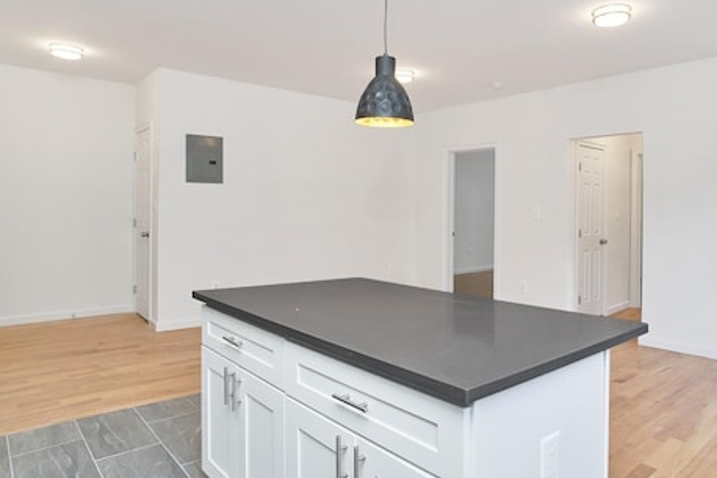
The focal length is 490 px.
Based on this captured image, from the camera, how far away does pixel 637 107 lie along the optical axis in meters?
4.16

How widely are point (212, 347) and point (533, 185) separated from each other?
396cm

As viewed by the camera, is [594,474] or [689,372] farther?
[689,372]

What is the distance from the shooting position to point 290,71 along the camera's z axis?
4659 millimetres

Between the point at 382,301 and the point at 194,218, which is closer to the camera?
the point at 382,301

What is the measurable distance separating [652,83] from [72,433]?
192 inches

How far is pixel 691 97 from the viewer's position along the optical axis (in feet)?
12.5

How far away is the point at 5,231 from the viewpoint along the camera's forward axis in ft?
16.7

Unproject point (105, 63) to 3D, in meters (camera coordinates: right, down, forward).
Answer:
(-2.27, -1.60, 4.67)

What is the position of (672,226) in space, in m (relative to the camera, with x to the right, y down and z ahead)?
(2.71, -0.11, 4.01)

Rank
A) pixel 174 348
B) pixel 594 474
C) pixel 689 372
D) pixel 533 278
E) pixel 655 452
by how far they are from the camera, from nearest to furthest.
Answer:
pixel 594 474 < pixel 655 452 < pixel 689 372 < pixel 174 348 < pixel 533 278

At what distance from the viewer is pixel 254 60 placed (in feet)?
14.2

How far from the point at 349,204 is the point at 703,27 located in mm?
3986

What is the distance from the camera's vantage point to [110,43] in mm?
4045

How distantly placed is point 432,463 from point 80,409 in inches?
108

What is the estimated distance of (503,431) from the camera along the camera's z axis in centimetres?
113

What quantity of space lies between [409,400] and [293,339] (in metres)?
0.52

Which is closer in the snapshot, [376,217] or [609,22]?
[609,22]

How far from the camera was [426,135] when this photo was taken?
6.36 m

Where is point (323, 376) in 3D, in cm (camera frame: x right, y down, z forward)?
(-10, 40, 148)

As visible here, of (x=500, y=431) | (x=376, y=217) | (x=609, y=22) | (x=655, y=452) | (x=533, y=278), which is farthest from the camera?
(x=376, y=217)

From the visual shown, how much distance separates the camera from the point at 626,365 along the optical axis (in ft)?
12.1

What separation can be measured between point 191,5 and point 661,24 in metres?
3.08
